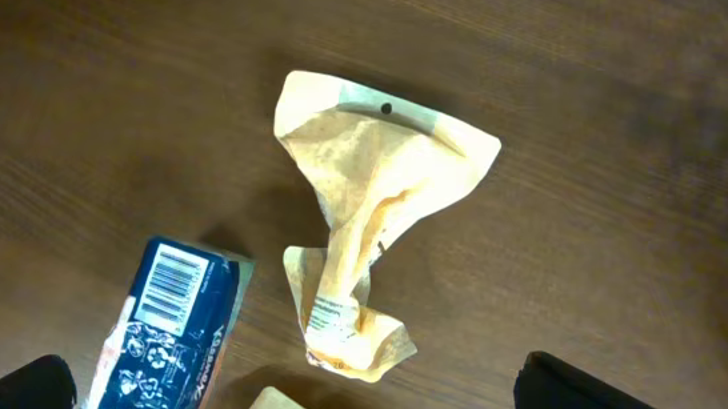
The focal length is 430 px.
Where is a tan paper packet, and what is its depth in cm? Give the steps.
Position in the image: (391, 159)
Edge pixels: (306, 350), (398, 98)
Size in pixels = √((398 - 306)² + (350 - 98)²) = 268 px
Actual size ≈ 17.8 cm
Distance from the camera = focal length × actual size / size in pixels = 430 × 17.8 / 268 = 28.6 cm
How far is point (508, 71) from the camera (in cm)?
32.2
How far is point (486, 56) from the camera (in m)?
0.325
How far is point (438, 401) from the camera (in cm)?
29.9
